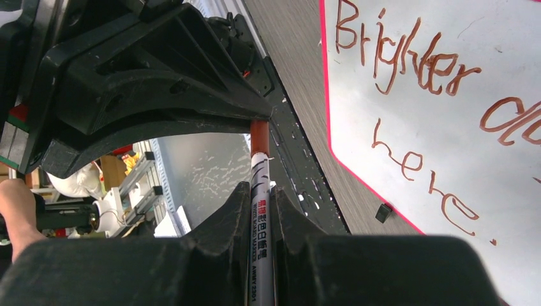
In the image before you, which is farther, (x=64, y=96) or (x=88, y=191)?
(x=88, y=191)

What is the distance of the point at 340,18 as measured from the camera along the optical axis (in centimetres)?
23.2

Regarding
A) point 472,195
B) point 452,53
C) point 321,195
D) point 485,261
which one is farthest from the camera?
point 321,195

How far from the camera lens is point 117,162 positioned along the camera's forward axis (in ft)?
9.327

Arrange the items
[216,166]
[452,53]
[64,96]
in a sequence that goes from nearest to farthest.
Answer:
1. [64,96]
2. [452,53]
3. [216,166]

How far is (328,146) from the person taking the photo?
0.411 m

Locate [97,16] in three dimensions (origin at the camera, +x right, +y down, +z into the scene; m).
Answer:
(-0.062, -0.052, 0.101)

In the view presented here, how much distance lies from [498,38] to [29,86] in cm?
21.0

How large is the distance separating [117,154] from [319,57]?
115.90 inches

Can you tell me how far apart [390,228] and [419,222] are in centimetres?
6.6

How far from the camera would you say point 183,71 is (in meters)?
0.138

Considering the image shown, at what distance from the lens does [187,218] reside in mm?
731

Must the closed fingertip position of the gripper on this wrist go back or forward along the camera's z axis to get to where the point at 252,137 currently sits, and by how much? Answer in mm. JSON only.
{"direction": "forward", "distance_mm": 22}

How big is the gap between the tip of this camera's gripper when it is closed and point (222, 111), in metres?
0.047

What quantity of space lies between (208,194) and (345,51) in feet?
1.654

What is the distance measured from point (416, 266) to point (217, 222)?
0.069 meters

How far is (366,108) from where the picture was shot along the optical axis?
0.905ft

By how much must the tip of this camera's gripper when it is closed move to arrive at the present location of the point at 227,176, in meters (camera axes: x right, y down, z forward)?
(-0.085, 0.026, 0.469)

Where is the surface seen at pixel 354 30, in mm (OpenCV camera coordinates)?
(72, -104, 227)

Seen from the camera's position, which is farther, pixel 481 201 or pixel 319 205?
pixel 319 205

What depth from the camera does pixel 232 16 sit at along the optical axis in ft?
1.965

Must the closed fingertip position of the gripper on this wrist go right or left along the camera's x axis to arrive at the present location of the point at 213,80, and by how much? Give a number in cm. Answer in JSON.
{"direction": "left", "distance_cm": 2.6}

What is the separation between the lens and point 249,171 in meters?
0.570

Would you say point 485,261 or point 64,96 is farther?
point 485,261

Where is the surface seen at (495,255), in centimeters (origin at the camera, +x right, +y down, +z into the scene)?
(20.4, 8.9, 24.4)

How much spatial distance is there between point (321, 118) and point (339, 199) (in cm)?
13.6

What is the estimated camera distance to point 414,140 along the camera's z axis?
0.245 m
